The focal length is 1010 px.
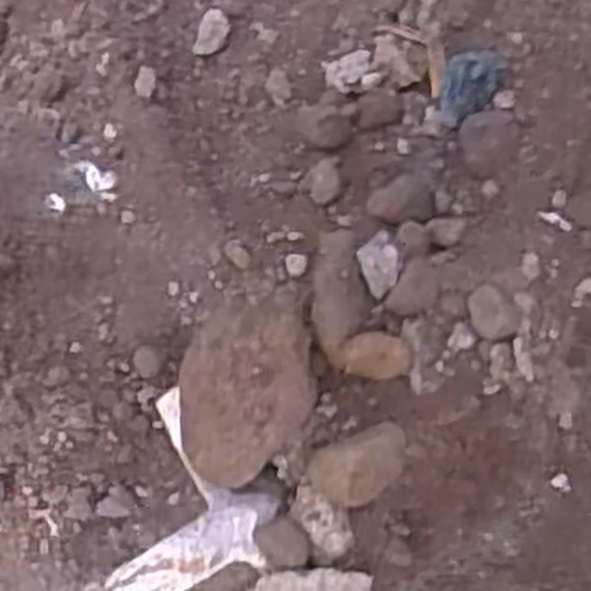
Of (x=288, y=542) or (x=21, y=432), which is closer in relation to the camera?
(x=288, y=542)

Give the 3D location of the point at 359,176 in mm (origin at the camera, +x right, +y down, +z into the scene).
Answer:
(68, -126, 1097)

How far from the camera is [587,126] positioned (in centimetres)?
106.0

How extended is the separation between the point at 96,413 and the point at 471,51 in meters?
0.544

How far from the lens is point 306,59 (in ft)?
3.752

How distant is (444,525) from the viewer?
2.235 ft

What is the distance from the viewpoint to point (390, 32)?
1.137 m

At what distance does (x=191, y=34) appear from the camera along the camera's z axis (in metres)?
1.145

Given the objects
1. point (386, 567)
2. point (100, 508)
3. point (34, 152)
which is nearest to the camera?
point (386, 567)

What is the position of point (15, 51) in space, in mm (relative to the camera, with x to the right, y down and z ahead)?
(-314, -272, 1139)

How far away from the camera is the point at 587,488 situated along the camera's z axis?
969 mm

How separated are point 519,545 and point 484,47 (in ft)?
1.718

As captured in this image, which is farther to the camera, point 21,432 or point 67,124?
point 67,124

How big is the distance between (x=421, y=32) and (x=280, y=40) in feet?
0.511

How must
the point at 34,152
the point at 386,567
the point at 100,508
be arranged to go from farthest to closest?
the point at 34,152 → the point at 100,508 → the point at 386,567

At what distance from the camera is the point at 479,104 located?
1094 millimetres

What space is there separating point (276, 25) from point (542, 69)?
0.294 metres

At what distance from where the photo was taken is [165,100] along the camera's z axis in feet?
3.622

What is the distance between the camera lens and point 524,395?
0.702m

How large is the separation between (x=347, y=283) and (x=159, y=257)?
39.0 centimetres

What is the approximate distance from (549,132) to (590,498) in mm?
377

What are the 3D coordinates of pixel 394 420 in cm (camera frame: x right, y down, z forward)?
(6.7, 8.5, 68.4)

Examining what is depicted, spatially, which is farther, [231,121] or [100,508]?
[231,121]
